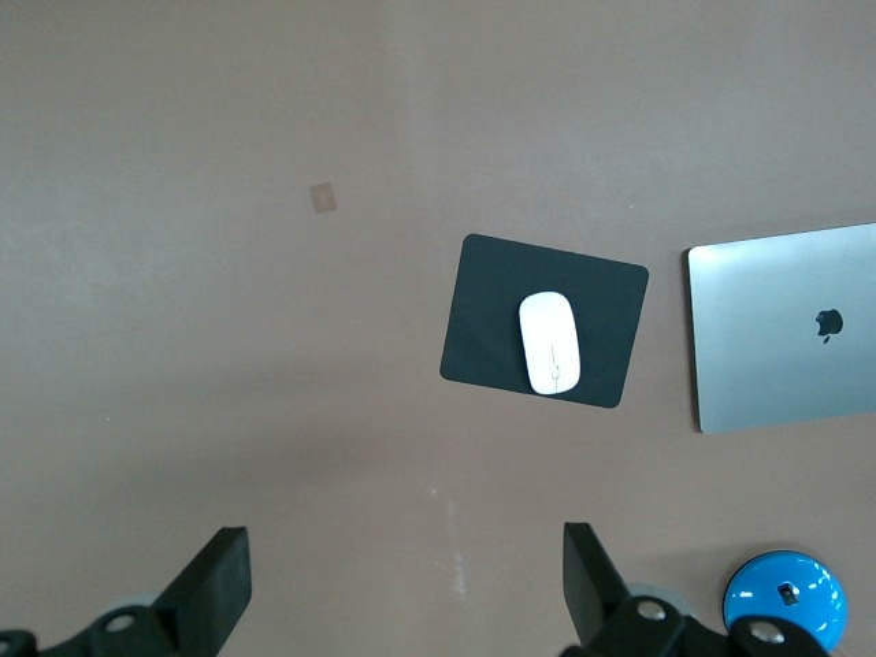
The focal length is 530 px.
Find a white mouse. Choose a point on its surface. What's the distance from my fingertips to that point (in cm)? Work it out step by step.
Where the fingertips would meet: pixel (408, 535), depth ≈ 16.4 cm
White mouse: pixel (549, 331), depth ≈ 57.0 cm
Ahead = object depth − fingertip depth = 57.0 − 16.4 = 40.6 cm
Right of the fingertips ≈ 12.5 cm
Down from the fingertips ≈ -6.5 cm
Total distance = √(ahead² + right² + down²) = √(40.6² + 12.5² + (-6.5)²) = 43.0 cm
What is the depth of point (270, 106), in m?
0.55
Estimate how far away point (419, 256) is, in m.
0.58
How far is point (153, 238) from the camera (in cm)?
56.9
